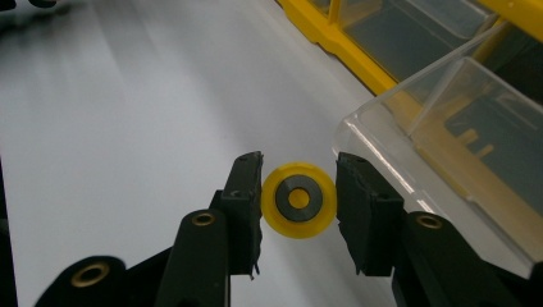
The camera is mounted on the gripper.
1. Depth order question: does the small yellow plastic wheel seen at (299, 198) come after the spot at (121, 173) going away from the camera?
No.
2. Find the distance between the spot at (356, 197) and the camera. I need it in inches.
Somewhere near 3.1 in.
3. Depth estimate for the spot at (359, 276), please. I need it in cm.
The spot at (359, 276) sits about 18.0 cm away.
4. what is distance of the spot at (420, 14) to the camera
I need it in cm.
Somewhere near 17.3 cm.
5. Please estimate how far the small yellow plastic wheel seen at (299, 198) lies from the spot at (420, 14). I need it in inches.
Best guess: 6.2 in.
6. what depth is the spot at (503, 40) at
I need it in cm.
It's roughly 14.6 cm from the lens.
